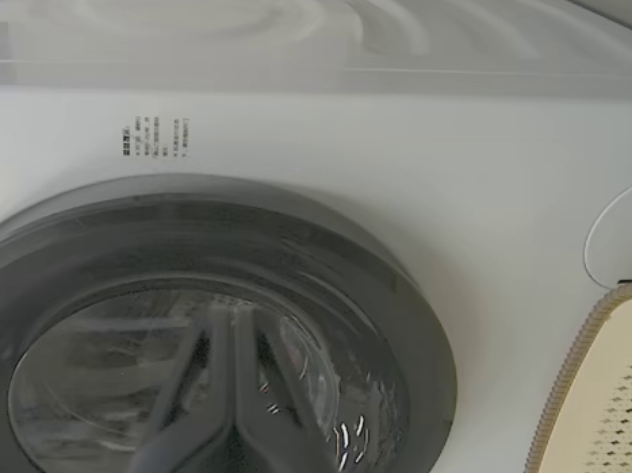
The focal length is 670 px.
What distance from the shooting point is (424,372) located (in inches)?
21.44

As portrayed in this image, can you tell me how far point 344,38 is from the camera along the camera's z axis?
520 millimetres

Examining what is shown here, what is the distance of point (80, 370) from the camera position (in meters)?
0.556

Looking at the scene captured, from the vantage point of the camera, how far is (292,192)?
1.556 feet

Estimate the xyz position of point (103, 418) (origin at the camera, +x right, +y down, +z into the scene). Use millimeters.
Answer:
(-192, 166, 592)

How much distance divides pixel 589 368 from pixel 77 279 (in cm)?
40.1

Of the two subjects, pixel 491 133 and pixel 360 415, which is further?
pixel 360 415

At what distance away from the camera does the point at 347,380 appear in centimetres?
55.1

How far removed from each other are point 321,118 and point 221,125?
0.066 m

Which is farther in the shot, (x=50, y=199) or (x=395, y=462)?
(x=395, y=462)

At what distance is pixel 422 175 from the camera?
48.4 cm

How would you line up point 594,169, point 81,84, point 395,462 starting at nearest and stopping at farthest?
point 81,84
point 594,169
point 395,462

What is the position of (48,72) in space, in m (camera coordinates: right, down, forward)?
(-0.172, -0.107, 0.411)

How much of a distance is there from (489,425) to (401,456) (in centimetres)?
9.8

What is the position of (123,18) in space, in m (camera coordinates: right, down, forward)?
(-0.150, -0.172, 0.505)

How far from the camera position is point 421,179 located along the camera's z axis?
485mm

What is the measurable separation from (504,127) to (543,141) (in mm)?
32

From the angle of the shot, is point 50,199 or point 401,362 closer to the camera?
point 50,199

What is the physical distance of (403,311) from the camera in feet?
1.639

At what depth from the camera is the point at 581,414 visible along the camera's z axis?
59.1 centimetres

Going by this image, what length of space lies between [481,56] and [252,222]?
8.77 inches

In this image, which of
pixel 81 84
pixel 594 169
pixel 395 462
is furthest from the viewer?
pixel 395 462

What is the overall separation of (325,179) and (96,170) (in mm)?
158
